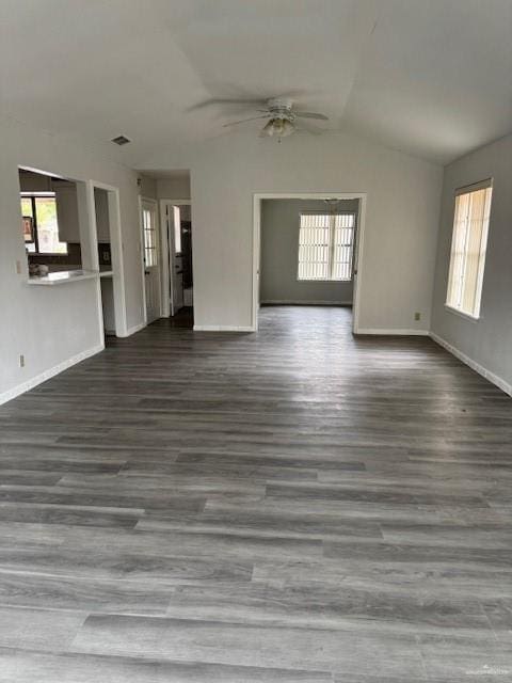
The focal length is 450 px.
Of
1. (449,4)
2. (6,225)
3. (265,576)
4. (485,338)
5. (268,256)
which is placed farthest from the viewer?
(268,256)

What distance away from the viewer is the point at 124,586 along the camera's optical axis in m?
1.94

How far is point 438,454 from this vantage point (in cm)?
318

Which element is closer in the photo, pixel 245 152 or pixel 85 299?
pixel 85 299

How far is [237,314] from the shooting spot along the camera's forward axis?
737 centimetres

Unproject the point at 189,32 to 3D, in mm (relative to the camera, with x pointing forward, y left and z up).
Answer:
(3541, 527, 2441)

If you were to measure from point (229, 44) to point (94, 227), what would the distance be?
2837 mm

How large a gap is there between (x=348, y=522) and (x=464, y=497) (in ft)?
2.52

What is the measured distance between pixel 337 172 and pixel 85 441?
17.6 feet

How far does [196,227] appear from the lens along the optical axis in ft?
23.2

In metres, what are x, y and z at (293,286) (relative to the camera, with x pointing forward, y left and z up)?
(10.83, -0.92, 1.33)

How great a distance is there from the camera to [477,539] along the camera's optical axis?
2258 millimetres

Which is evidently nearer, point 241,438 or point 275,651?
point 275,651

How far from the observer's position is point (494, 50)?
10.3ft

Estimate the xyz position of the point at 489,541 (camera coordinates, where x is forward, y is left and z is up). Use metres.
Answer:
(2.24, -1.17, -1.00)

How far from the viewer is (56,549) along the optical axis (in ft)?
7.13

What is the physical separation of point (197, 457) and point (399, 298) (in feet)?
16.6

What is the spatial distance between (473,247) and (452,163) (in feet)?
4.71

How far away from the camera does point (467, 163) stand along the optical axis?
18.7 feet

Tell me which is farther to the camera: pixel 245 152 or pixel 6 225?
pixel 245 152

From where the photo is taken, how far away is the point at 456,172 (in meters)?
6.13

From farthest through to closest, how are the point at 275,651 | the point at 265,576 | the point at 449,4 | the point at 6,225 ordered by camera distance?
the point at 6,225 > the point at 449,4 > the point at 265,576 > the point at 275,651

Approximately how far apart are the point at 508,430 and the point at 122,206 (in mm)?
5731
